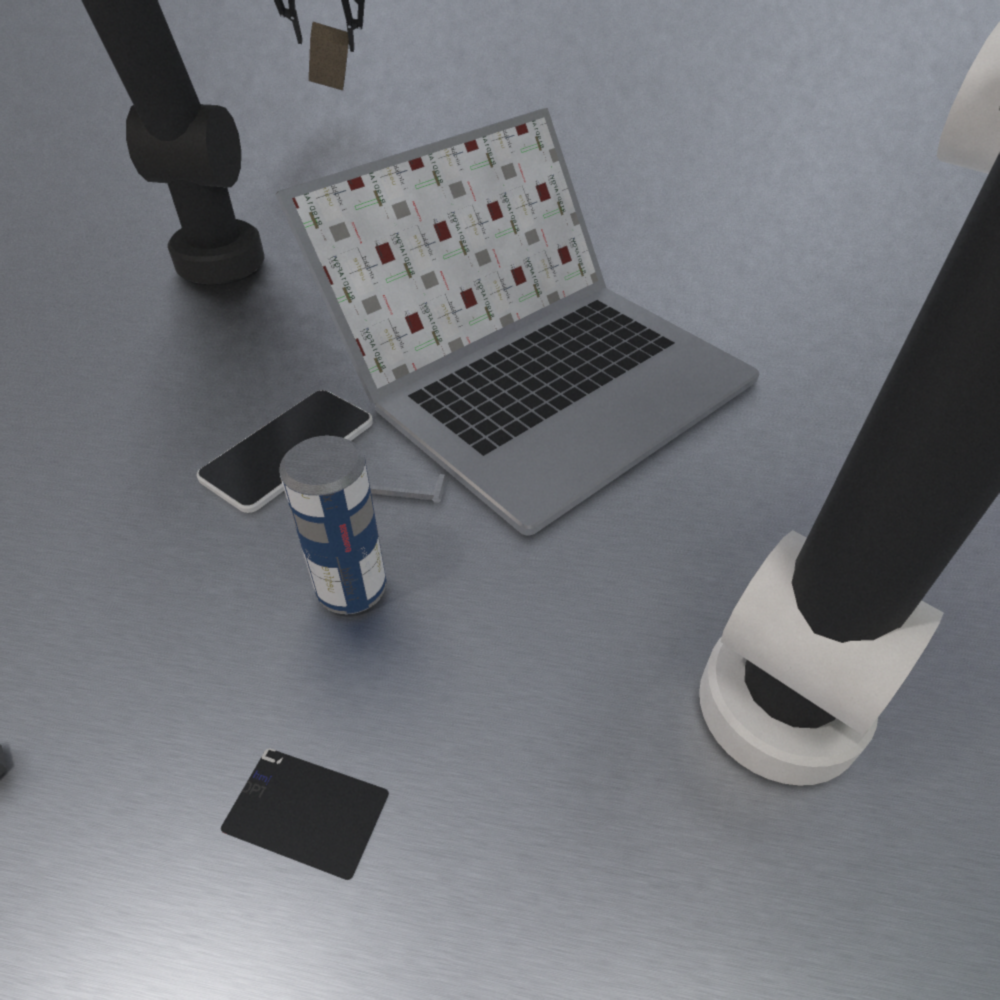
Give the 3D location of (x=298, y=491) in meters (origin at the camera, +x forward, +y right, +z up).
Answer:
(0.436, -0.122, 0.005)

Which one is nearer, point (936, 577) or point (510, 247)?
point (936, 577)

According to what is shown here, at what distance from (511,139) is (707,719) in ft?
1.964

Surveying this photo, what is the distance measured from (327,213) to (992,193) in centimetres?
53.6

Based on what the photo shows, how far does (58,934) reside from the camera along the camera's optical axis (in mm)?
387

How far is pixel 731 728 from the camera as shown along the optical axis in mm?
440

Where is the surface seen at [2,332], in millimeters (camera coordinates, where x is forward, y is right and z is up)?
(778, -538, 181)

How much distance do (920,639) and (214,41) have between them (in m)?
1.772

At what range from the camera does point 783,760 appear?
424 mm

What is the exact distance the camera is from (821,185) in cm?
105.4

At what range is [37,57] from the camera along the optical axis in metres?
1.448

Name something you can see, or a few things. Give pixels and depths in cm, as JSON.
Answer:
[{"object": "laptop", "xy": [499, 320], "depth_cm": 75.2}, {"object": "card", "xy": [306, 813], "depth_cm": 43.1}]

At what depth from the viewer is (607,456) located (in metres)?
0.632

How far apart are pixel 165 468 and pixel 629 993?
52.9 cm

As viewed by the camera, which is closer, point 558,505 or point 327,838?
point 327,838

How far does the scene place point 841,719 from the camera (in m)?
0.389

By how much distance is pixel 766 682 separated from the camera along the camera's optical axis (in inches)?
16.84

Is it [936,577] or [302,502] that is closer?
[936,577]
